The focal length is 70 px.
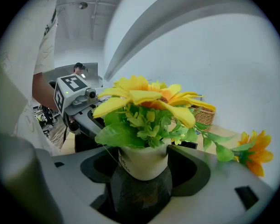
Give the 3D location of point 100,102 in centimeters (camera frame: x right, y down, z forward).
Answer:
(-11.9, -2.8, 19.0)

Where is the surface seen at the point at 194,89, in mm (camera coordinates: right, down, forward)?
(292, -120, 305)

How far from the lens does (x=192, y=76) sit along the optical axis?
290 millimetres

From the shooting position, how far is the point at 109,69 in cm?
136.5

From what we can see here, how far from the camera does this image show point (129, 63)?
2.557ft

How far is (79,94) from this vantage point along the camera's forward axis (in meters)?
0.143

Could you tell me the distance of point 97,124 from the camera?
0.128 meters

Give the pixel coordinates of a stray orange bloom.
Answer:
(256, 152)

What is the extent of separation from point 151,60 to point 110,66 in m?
1.114

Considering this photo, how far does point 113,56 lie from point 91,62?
181.1 cm

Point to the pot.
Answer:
[144,162]

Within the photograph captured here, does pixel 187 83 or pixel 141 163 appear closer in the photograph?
pixel 141 163

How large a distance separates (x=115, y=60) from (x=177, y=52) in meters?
1.092

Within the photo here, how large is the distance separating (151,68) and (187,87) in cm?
34.5

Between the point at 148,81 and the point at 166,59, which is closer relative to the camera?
the point at 166,59

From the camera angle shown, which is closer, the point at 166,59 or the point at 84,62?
the point at 166,59

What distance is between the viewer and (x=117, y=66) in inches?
46.00

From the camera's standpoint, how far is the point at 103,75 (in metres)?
2.103

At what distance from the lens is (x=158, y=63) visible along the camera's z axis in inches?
17.60
